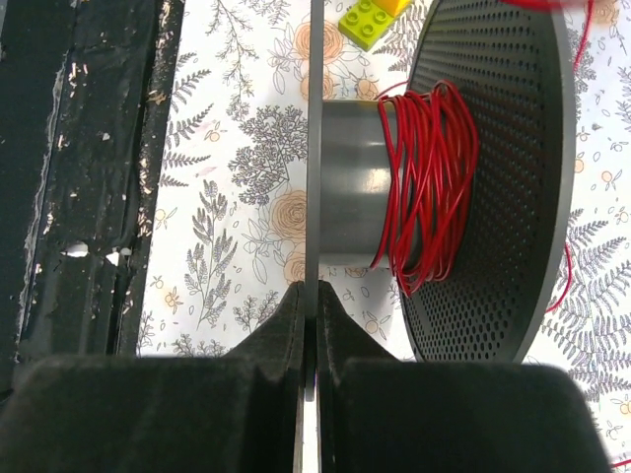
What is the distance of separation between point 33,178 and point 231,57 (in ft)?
0.593

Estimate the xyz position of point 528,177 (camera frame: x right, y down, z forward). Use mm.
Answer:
(64, -19, 115)

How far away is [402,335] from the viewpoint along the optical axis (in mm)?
281

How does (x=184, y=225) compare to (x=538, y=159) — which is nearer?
(x=538, y=159)

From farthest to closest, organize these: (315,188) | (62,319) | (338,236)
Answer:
(62,319) > (338,236) > (315,188)

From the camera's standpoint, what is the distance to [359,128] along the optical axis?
0.511 feet

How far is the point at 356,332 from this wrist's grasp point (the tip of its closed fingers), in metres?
0.056

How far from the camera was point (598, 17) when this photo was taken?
322mm

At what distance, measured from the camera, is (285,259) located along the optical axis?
28.8 centimetres

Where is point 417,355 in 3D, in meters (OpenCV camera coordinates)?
(0.053, 0.059, 0.201)

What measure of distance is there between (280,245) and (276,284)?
2.9 centimetres

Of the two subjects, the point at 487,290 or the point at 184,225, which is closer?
the point at 487,290

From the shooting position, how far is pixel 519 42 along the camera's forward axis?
0.122 m

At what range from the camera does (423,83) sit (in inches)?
8.21

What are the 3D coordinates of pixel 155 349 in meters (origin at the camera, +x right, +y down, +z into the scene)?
(-0.116, 0.078, 0.277)

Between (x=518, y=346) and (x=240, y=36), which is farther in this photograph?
(x=240, y=36)

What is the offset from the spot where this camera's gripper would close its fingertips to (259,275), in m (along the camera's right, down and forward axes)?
(-0.040, 0.006, 0.137)

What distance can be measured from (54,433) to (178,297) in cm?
26.6

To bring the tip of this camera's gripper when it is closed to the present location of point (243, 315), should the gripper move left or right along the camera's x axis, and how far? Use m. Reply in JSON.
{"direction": "left", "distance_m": 0.052}

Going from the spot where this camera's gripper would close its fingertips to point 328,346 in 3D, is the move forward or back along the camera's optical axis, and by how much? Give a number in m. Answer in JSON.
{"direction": "back", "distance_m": 0.064}

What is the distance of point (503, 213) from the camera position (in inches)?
5.06

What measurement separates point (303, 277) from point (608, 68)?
30.3 centimetres

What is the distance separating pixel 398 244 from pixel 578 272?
20.8 centimetres

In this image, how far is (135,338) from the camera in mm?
280

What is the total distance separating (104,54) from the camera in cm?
31.4

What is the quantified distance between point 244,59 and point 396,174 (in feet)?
0.717

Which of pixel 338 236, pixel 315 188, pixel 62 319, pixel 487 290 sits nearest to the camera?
pixel 315 188
